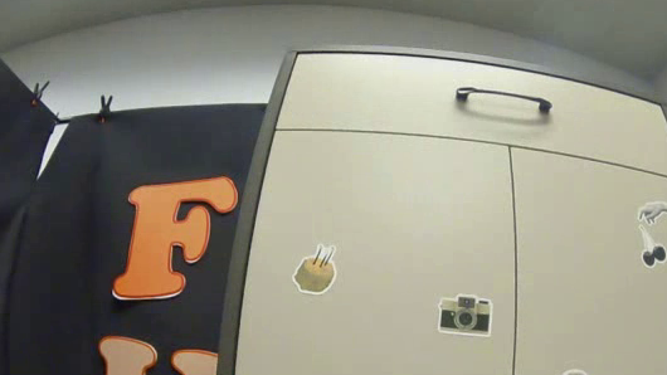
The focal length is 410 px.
<question>closer to camera: the black handle @ x=504, y=97 or the tall cream shoe cabinet @ x=385, y=358?</question>
<answer>the tall cream shoe cabinet</answer>
<question>Which has more distance from the camera: point x=115, y=123 or point x=342, y=319?</question>
<answer>point x=115, y=123</answer>
<question>Estimate the distance between the camera and point x=164, y=27.</question>
<answer>76.5 inches</answer>
<question>camera to point x=242, y=287 distance pls</question>
<answer>14.3 inches</answer>
<question>Which of point x=208, y=293 and point x=624, y=234 is at the front, depth-wise?</question>
<answer>point x=624, y=234</answer>
<question>Give me the depth of point x=358, y=261.</question>
<answer>14.3 inches</answer>
<question>Estimate the distance that separates the tall cream shoe cabinet @ x=385, y=358 and point x=164, y=27.</question>
<answer>89.0 inches</answer>
